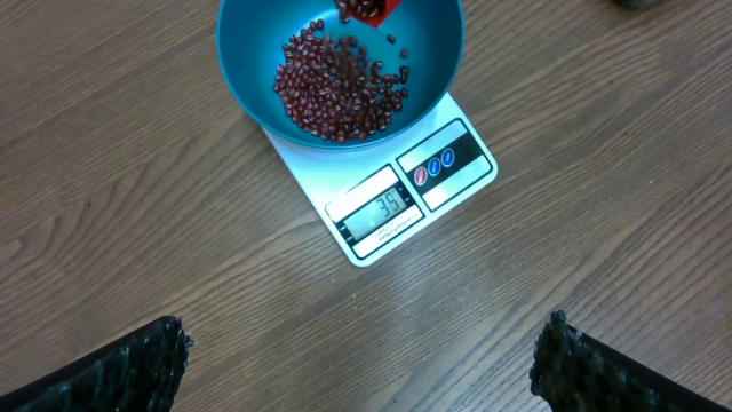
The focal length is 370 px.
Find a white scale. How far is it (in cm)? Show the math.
Location: (382, 189)
Opposite edges: (311, 201), (458, 105)
Apparent size = √((458 − 311)² + (201 − 105)²) = 176 px
Real size ≈ 15.1 cm
Distance from the camera = focal length × real size ÷ apparent size = 370 × 15.1 ÷ 176 = 31.7 cm
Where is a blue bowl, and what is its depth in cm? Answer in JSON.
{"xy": [257, 23], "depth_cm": 28.5}
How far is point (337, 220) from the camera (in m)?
0.31
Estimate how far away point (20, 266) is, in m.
0.33
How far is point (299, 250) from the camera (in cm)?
32.9
